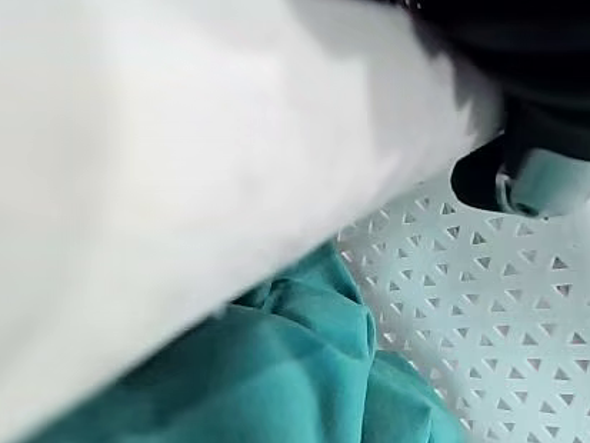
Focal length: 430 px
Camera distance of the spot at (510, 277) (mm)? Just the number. 158
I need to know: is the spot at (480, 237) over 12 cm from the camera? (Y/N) Y.
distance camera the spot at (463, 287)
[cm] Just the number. 17.1
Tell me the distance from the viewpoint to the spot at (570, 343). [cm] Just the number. 15.3
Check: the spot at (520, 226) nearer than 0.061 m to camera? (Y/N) N.
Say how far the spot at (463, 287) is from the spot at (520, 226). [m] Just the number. 0.036
